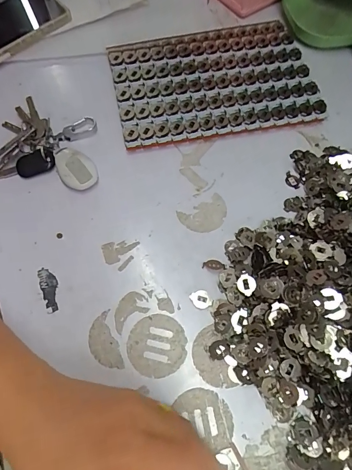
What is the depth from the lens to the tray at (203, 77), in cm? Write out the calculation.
Edge pixels: (116, 98), (308, 68)
True span across the line of sight: about 25.2 cm
Span in the image = sqrt((308 - 116)^2 + (98 - 68)^2) = 194 px
Focal length: about 330 px
Distance from the camera = focal length * true span / span in the image = 330 * 25.2 / 194 = 42.9 cm
